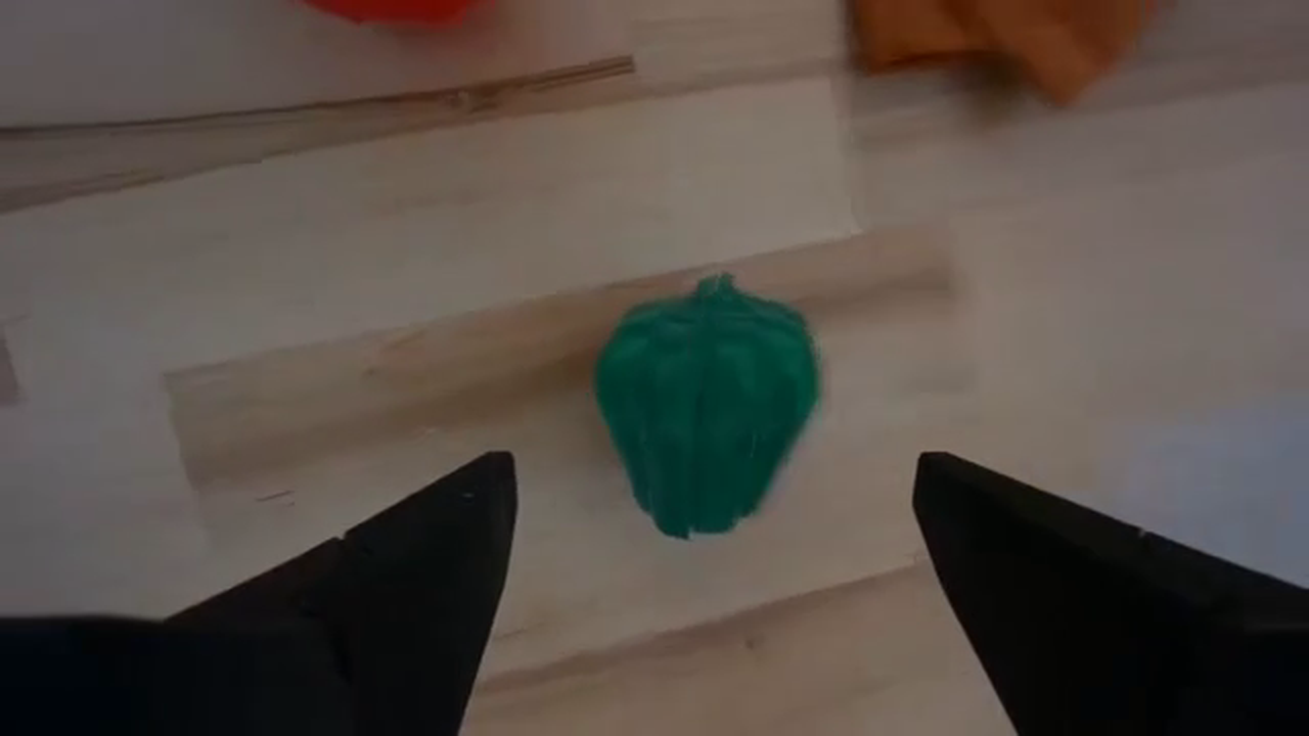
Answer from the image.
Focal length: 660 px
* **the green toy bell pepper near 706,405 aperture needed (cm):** 5
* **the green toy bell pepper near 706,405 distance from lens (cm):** 13
